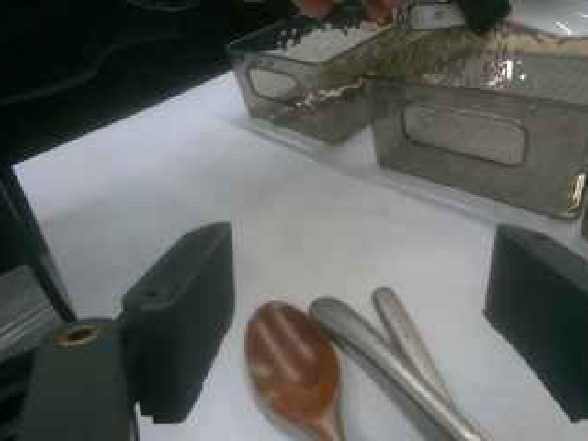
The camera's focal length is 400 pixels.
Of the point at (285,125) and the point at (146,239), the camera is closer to the point at (146,239).
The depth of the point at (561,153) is 206 millimetres.
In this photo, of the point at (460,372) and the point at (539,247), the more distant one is the point at (460,372).
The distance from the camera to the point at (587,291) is 65 millimetres.
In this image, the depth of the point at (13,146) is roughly 1151 millimetres.
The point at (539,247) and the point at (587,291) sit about 17 millimetres from each other.
